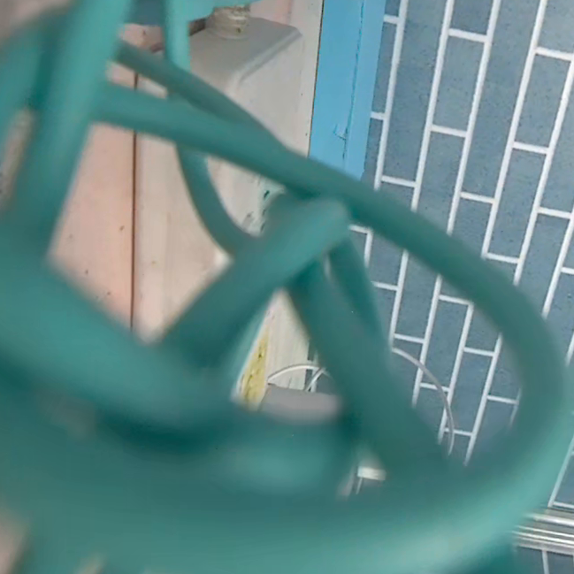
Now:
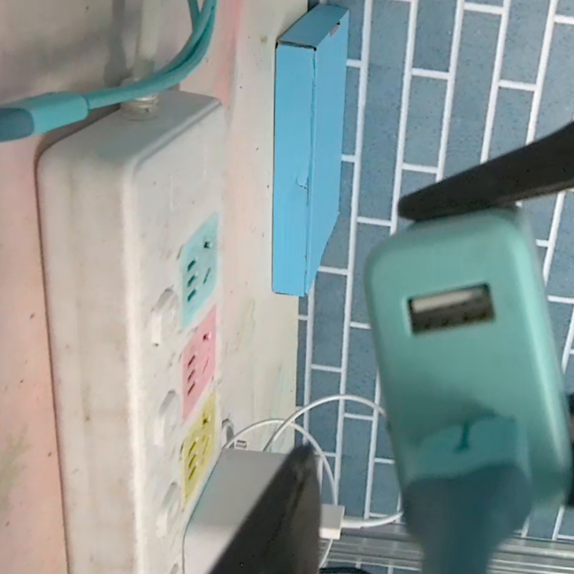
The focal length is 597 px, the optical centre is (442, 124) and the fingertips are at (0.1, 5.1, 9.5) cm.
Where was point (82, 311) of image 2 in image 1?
[171, 226]
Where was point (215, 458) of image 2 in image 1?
[264, 392]
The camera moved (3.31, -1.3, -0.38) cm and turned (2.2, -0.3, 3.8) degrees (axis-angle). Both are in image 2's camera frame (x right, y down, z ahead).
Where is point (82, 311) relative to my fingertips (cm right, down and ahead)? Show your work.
In image 1: (171, 226)
Lens distortion: small
With the camera's turn undone = (171, 226) rotated by (-2.2, 0.3, -3.8) degrees = (181, 267)
Disparity in x = 181 - 82 = 99 px
Pixels from centre = 181 - 442 = -261 px
Depth = (focal length * move right - pixels from centre * move ahead) / disparity = (597 * 3.31 - (-261) * (-0.38)) / 99 = (1976.07 - 99.18) / 99 = 1876.89 / 99 = 19.0 cm
Right of the camera ~ -11.5 cm
Down from the camera ~ 5.6 cm
Offset = (right, down, depth) - fingertips = (-11.5, 5.6, 19.0) - (0.1, 5.1, 9.5) = (-11.6, 0.5, 9.5) cm
Would closing now pinch that exact spot? no
